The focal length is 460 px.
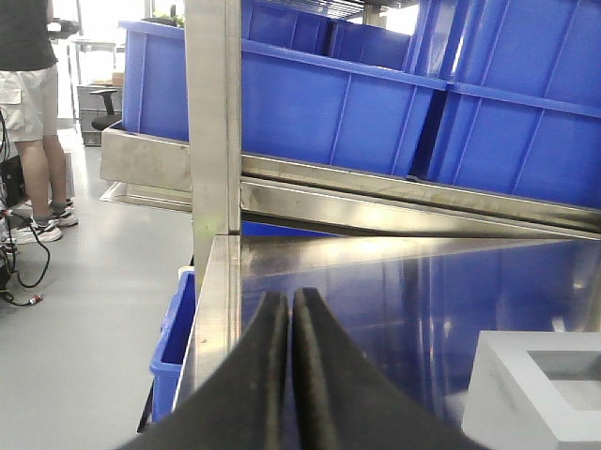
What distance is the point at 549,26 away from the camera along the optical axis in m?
0.669

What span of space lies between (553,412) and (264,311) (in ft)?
0.674

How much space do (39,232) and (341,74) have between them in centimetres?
233.4

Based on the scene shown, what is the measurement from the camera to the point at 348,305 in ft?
1.549

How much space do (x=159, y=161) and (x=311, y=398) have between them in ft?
1.992

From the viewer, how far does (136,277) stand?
7.003ft

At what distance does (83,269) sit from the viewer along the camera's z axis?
218.2cm

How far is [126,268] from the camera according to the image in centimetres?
220.8

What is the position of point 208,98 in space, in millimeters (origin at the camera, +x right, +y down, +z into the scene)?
(-103, -134, 580)

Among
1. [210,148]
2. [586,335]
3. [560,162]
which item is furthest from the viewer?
[560,162]

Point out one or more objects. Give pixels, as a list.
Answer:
- person (33,94)

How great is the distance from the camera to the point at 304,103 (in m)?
0.691

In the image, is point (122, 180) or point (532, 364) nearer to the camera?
point (532, 364)

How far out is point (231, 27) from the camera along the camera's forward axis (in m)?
0.554

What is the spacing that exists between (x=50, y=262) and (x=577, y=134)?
222.9 cm

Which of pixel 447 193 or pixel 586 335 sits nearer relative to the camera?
pixel 586 335

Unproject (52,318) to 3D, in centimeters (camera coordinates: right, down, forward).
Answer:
(-92.7, 43.6, 181.3)

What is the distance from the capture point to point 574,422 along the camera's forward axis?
0.228m
